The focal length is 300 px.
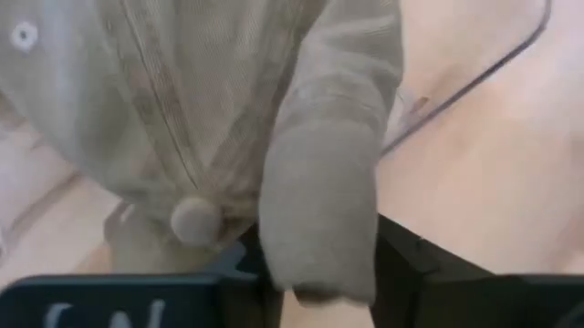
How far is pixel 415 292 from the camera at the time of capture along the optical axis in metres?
0.060

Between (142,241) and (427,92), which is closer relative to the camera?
(142,241)

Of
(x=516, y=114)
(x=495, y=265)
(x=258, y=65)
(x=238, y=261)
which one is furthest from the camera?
(x=516, y=114)

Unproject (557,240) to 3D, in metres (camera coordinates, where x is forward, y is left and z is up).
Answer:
(0.195, -0.176, -0.049)

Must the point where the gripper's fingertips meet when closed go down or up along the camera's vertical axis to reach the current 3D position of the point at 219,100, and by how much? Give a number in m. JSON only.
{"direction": "up", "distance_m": 0.051}

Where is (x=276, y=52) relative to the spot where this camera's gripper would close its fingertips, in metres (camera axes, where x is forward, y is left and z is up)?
(0.028, 0.018, 0.072)

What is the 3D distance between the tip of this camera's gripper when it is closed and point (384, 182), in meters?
0.112

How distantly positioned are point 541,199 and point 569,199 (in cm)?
1.9

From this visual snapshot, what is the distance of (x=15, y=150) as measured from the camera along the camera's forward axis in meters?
0.219

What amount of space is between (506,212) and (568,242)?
0.136 ft

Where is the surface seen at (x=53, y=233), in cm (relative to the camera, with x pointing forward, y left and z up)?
(20.4, 16.8, -4.6)

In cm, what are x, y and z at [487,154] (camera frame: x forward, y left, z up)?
(21.1, -13.9, 0.9)

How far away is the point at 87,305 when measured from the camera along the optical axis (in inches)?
1.39

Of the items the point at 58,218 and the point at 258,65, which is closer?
the point at 258,65

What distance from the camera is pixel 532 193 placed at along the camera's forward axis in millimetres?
203

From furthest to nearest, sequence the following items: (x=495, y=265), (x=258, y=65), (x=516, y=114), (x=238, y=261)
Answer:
1. (x=516, y=114)
2. (x=495, y=265)
3. (x=258, y=65)
4. (x=238, y=261)

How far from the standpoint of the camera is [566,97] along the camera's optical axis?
220 millimetres

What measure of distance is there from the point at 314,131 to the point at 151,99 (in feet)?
0.309

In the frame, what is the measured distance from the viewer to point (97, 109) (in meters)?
0.142

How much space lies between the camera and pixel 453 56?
9.09 inches

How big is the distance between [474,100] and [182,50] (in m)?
0.206

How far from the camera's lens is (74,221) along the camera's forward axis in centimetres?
20.5

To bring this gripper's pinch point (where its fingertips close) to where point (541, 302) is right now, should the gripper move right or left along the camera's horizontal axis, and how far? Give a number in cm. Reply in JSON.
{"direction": "right", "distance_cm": 2.0}

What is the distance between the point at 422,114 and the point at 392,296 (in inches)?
7.06

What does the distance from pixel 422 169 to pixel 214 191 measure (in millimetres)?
146

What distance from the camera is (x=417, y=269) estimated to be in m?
0.060
